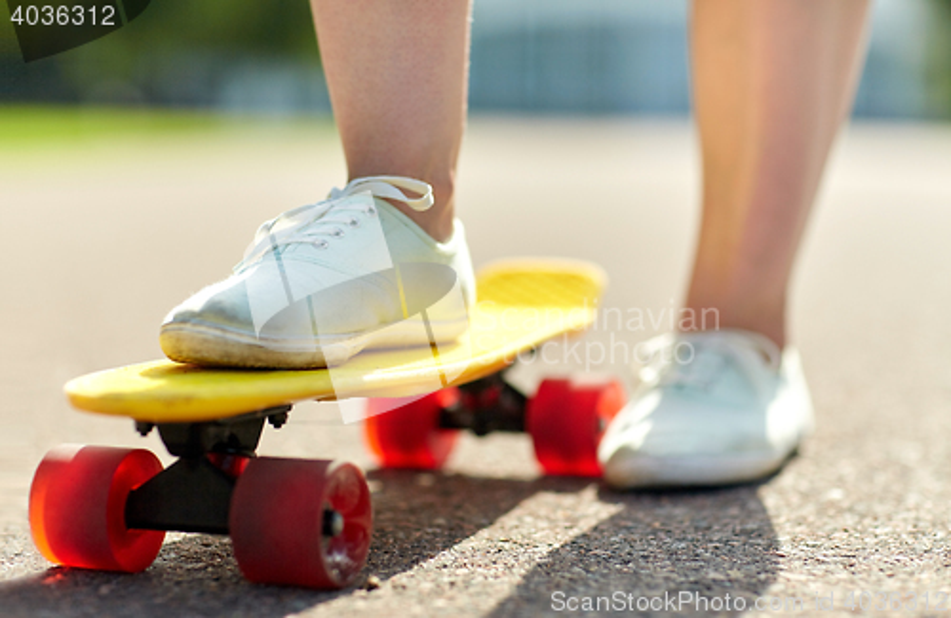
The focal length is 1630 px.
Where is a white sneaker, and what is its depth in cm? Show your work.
Position in the image: (331, 288)
Endpoints: (160, 341), (465, 242)
Apparent size = √((465 - 160)² + (341 - 242)²) = 321 px
Actual size ≈ 20.6 cm
Depth = focal length × actual size / apparent size = 1630 × 20.6 / 321 = 104.6 cm
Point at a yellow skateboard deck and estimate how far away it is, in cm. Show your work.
Position in the image: (369, 373)
Endpoints: (77, 407), (598, 297)
Apparent size = √((598 - 77)² + (407 - 297)²) = 532 px
Actual size ≈ 34.1 cm
Depth = focal length × actual size / apparent size = 1630 × 34.1 / 532 = 104.5 cm
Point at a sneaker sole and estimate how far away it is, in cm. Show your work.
Position in the image: (288, 350)
Endpoints: (162, 350), (466, 328)
Apparent size = √((466 - 162)² + (350 - 328)²) = 305 px
Actual size ≈ 18.3 cm
Depth = focal length × actual size / apparent size = 1630 × 18.3 / 305 = 97.8 cm
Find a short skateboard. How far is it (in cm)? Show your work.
Position in the image: (316, 493)
Endpoints: (31, 527), (590, 322)
Apparent size = √((590 - 31)² + (527 - 322)²) = 595 px
Actual size ≈ 36.2 cm
Depth = focal length × actual size / apparent size = 1630 × 36.2 / 595 = 99.2 cm
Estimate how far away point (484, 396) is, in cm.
134.6
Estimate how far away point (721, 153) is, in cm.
139.3
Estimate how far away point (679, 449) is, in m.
1.226
